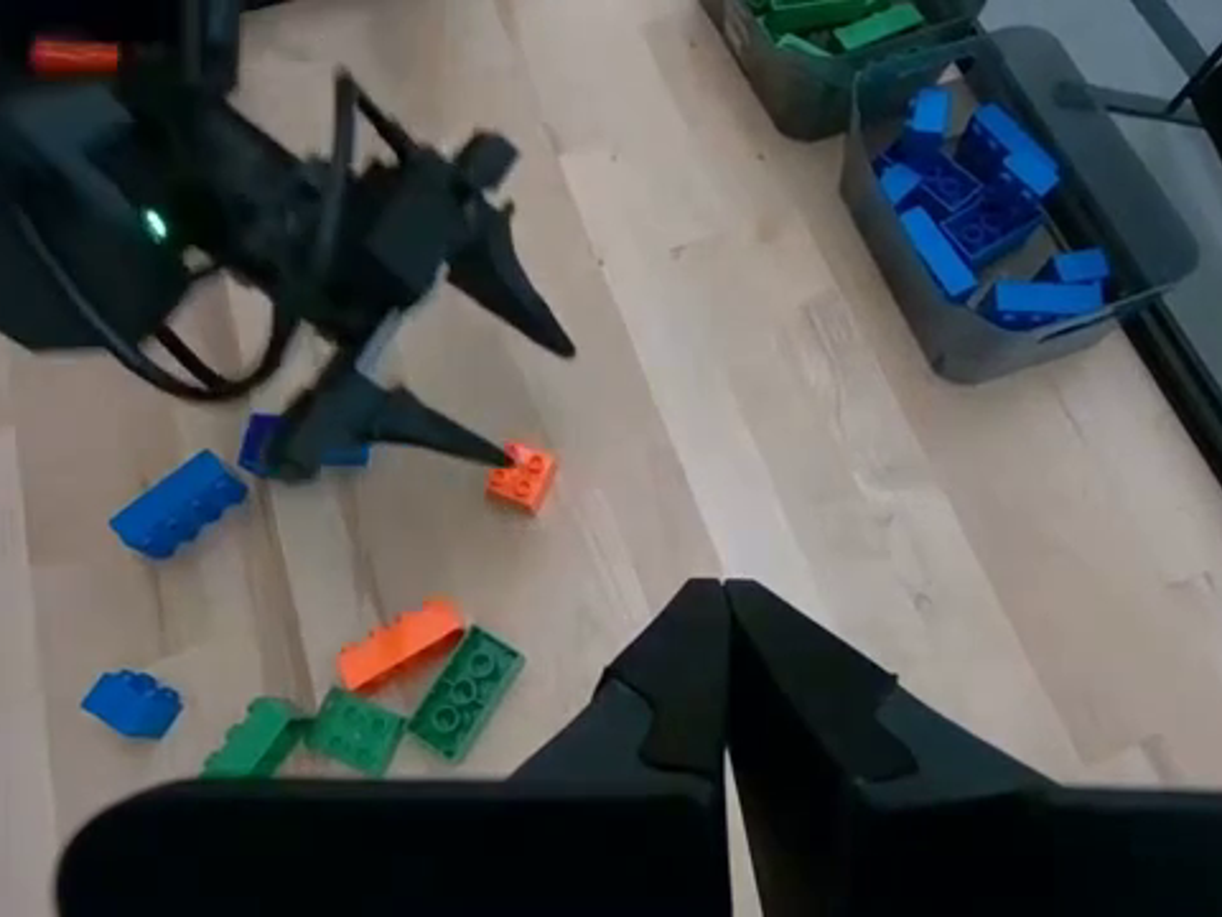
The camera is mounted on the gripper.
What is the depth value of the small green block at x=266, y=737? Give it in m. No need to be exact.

Somewhere near 0.41 m.

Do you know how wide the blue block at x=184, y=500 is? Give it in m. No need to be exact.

0.03 m, roughly.

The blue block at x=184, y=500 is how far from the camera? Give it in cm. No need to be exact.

It's about 45 cm away.

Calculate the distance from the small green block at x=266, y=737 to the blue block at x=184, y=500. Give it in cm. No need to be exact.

roughly 14 cm

